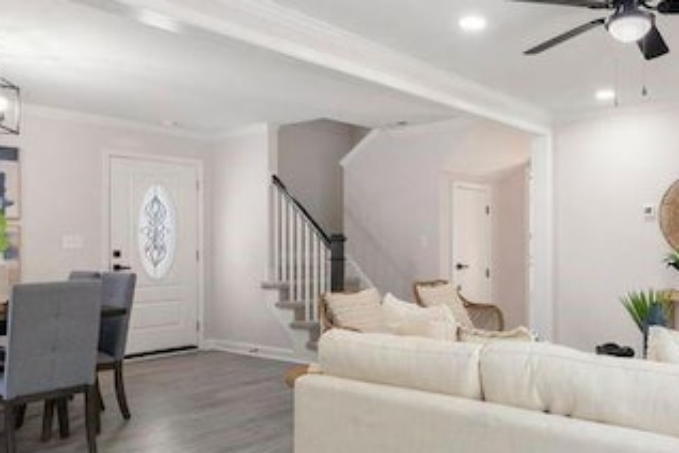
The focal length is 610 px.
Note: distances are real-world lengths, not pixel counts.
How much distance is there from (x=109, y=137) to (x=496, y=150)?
166 inches

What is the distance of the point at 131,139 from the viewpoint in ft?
24.1

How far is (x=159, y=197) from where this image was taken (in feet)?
24.9

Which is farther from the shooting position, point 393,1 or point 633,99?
point 633,99

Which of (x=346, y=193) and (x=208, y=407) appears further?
(x=346, y=193)

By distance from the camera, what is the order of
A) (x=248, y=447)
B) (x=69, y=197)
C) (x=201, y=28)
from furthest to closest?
(x=69, y=197) → (x=248, y=447) → (x=201, y=28)

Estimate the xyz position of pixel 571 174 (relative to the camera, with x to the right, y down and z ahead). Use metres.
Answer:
(2.36, -0.54, 5.85)

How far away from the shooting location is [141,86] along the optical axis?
224 inches

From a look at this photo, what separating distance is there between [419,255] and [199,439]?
3404 millimetres

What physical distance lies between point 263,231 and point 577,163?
3587 millimetres

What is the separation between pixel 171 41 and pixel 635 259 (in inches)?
166

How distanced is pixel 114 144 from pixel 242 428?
3981 millimetres

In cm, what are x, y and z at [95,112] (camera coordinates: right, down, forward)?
(-241, -117, 695)

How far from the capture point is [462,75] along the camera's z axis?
488 centimetres

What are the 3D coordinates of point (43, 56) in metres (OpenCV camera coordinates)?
(-2.04, -1.22, 4.94)

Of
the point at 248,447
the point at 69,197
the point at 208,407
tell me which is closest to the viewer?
the point at 248,447

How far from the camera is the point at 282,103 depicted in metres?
6.12

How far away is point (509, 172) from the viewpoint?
737 centimetres

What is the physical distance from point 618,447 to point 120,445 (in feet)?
11.4

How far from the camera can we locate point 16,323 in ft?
12.8

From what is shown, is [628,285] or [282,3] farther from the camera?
[628,285]

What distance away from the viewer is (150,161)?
751 cm

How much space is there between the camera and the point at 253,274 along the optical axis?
291 inches
